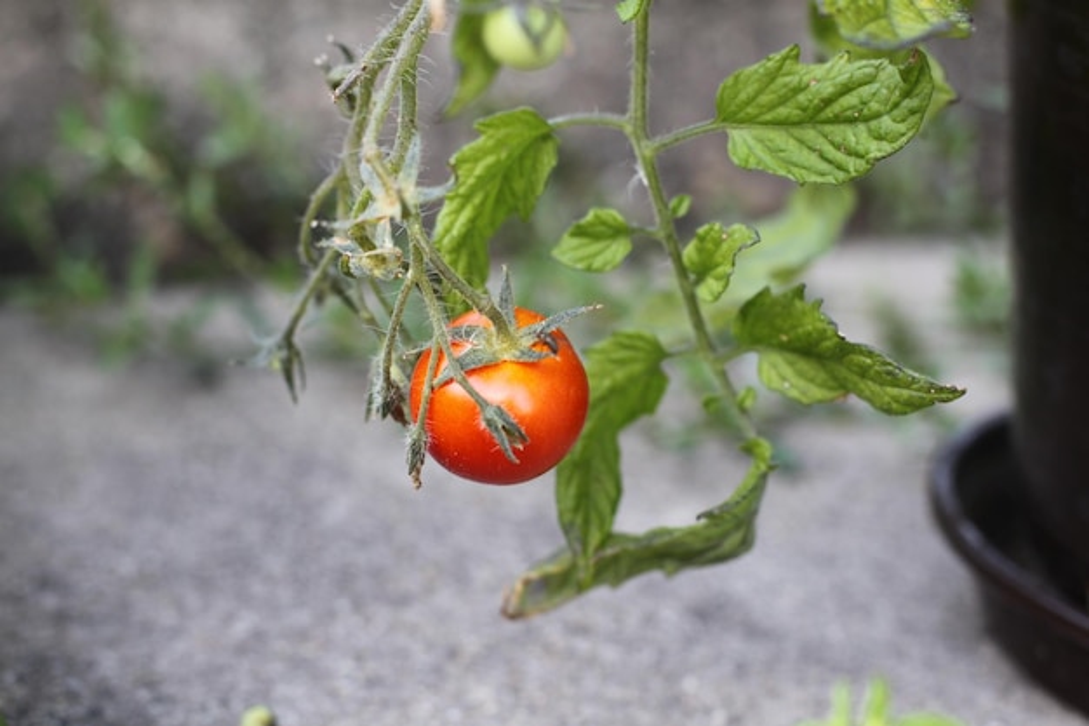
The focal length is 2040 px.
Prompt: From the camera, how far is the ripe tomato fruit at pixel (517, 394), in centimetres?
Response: 34.7 centimetres

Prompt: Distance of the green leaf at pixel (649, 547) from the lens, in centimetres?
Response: 39.8 centimetres

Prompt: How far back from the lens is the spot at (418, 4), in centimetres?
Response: 35.7 centimetres

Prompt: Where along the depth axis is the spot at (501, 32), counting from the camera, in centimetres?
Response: 45.4 centimetres

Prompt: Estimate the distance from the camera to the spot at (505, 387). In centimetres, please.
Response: 34.8 centimetres

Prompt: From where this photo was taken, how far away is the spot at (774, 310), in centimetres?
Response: 38.5 centimetres

